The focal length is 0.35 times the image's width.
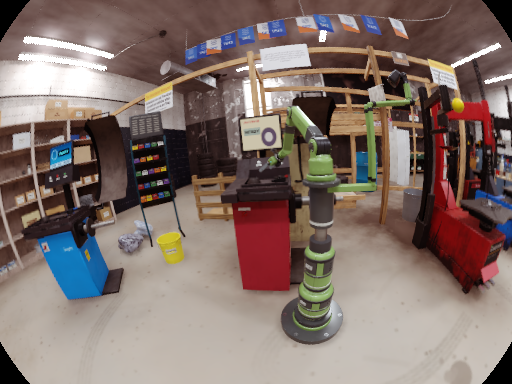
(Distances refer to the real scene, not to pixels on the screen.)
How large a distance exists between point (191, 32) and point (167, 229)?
4232 mm

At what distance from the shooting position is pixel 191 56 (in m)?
2.653

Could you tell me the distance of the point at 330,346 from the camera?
0.707m

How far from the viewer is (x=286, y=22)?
8.831 feet

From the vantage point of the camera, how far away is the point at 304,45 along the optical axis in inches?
69.37

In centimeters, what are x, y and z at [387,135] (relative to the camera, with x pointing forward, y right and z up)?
(177.5, 168.0, 72.2)

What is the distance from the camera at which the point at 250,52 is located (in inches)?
75.18

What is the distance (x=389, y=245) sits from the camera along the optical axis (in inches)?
61.41

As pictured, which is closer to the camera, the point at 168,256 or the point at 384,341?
the point at 384,341

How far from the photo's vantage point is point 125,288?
1256 mm

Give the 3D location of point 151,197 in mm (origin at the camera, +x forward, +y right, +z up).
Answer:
(2178, -1441, -76)

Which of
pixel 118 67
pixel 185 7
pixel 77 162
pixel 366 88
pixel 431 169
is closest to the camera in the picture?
pixel 431 169

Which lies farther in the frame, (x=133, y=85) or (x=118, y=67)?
(x=133, y=85)

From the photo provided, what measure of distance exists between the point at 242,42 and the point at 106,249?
13.000ft

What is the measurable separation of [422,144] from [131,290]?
9.128m

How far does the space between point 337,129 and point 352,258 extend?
5.016 feet

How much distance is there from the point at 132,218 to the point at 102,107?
123.30 inches

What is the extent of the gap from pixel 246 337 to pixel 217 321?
25.2cm

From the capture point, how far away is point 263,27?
2.020m

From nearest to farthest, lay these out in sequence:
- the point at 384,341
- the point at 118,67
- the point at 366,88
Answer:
the point at 384,341 < the point at 118,67 < the point at 366,88

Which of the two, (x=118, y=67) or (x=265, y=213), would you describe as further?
(x=118, y=67)

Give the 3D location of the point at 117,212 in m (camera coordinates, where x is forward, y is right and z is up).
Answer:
(3.851, -3.791, -0.561)

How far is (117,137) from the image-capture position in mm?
1696
